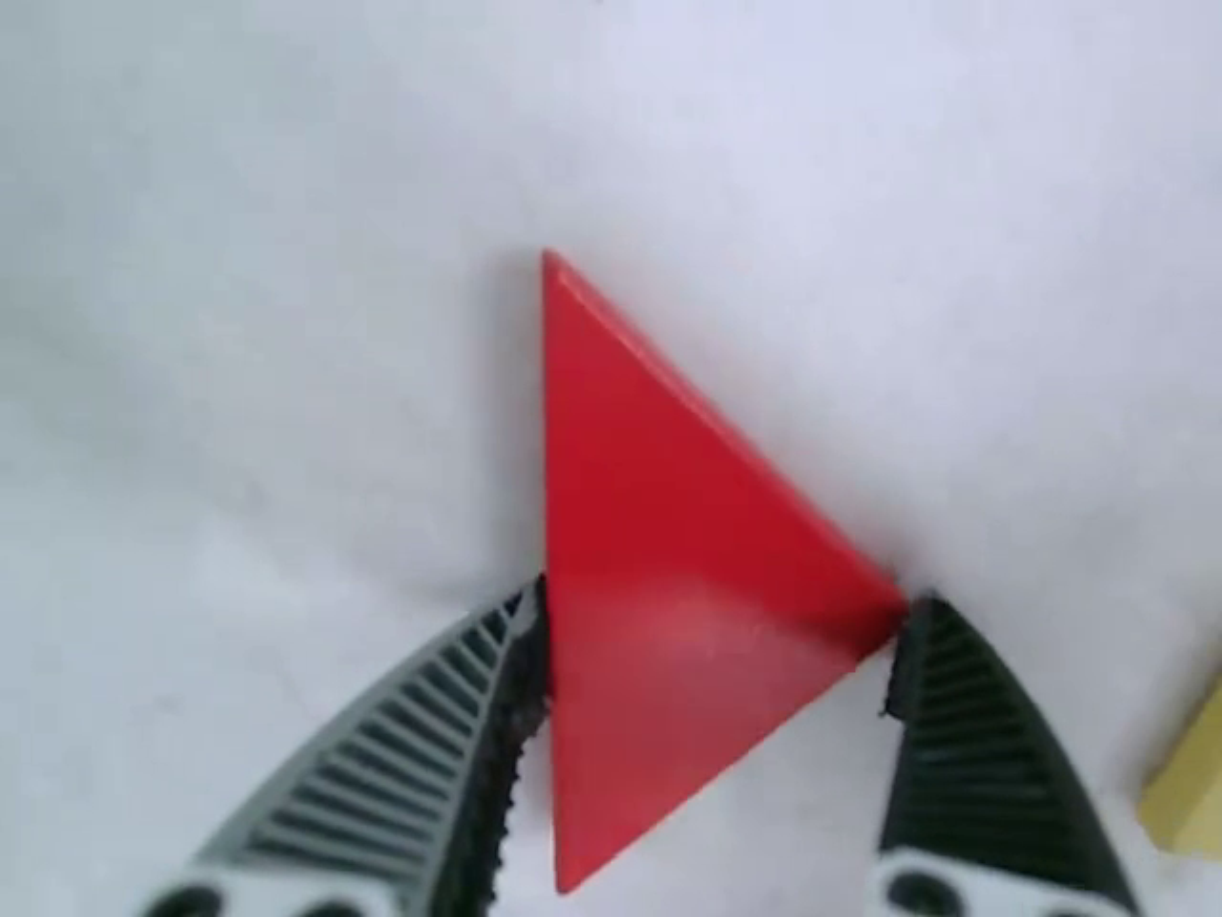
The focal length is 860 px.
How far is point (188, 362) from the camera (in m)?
0.107
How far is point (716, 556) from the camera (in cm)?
11.3
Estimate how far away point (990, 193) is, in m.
0.098
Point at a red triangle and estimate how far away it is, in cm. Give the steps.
Position in the image: (711, 606)
Edges: (549, 572), (867, 562)
Span in the image = sqrt((867 - 549)**2 + (572 - 562)**2) = 318 px
Actual span ~ 4.2 cm
Depth = focal length * actual span / span in the image = 860 * 4.2 / 318 = 11.4 cm
